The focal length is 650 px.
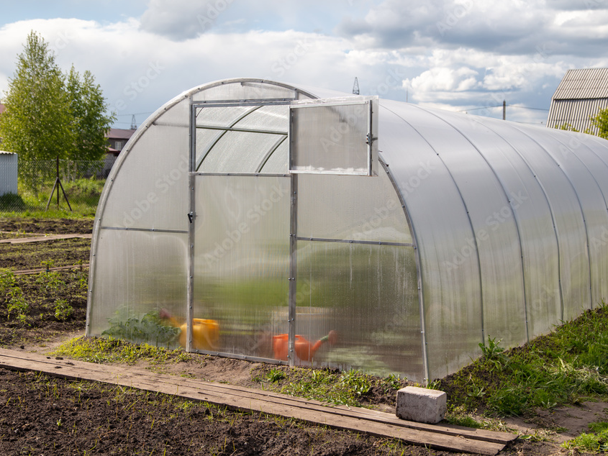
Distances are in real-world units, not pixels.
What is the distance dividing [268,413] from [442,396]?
5.19 feet

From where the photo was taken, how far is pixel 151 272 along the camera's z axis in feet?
26.6

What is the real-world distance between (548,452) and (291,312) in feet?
9.91

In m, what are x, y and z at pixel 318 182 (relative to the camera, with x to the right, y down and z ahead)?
(0.16, -0.50, 7.02)

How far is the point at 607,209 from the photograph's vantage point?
11.0 meters

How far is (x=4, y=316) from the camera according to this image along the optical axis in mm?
9715

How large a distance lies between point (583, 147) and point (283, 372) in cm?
847

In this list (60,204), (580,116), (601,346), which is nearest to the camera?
(601,346)

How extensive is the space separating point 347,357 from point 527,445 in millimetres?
2082

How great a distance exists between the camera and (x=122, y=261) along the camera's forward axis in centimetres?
828

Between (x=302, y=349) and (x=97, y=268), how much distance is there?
309 centimetres

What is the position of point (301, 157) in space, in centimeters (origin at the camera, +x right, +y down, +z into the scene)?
(-3, -73, 674)

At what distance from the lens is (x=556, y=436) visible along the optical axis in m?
5.58

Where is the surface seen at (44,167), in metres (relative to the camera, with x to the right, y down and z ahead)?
(-12.10, -2.81, 30.33)

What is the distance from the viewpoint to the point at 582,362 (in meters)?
7.47

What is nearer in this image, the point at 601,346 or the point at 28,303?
the point at 601,346

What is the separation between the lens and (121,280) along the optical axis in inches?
327

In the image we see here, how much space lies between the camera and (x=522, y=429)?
573cm

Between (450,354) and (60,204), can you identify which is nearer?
(450,354)

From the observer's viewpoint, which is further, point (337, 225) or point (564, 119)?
point (564, 119)

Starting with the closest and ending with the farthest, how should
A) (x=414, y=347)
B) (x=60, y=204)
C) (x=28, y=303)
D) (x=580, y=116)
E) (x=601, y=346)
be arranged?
1. (x=414, y=347)
2. (x=601, y=346)
3. (x=28, y=303)
4. (x=60, y=204)
5. (x=580, y=116)

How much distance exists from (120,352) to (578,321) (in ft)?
20.6

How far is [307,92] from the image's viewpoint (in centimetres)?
708
